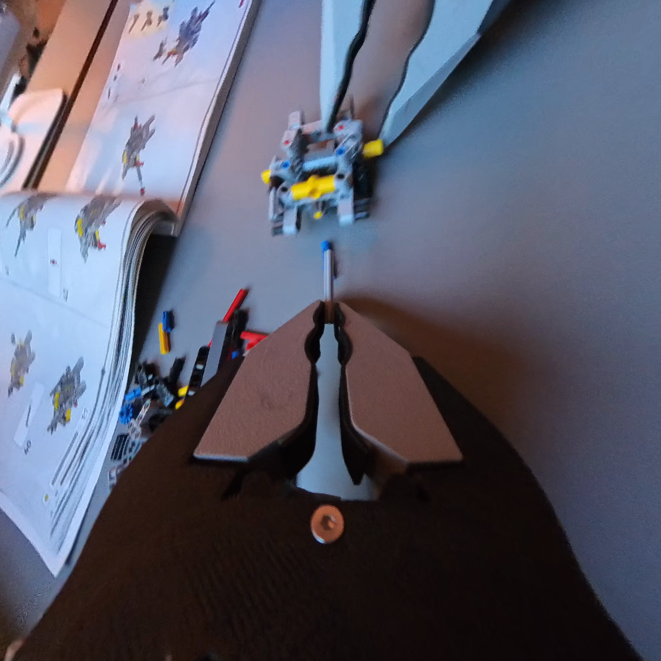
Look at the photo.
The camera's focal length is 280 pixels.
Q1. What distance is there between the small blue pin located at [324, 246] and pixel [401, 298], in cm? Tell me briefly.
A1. About 5.4 centimeters, straight-line.

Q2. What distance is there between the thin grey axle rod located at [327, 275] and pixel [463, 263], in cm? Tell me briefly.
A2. About 6.7 centimeters, straight-line.

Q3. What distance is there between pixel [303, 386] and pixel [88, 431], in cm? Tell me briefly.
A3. About 21.7 centimeters, straight-line.

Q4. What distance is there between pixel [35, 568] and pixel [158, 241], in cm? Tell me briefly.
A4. About 25.4 centimeters, straight-line.

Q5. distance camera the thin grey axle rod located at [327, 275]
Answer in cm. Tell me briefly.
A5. 14.6 centimeters.

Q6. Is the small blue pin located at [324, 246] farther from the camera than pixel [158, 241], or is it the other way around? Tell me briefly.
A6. Pixel [158, 241] is the more distant one.

